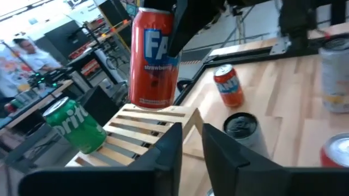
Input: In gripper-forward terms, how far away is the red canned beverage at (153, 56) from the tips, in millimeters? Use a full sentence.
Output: Along where the gripper points, the separation between its tips and the red canned beverage at (153, 56) is 112 millimeters.
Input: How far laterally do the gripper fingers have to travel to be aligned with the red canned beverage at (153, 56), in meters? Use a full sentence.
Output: Lining my fingers up with the red canned beverage at (153, 56) takes a sideways move of 0.036 meters left.
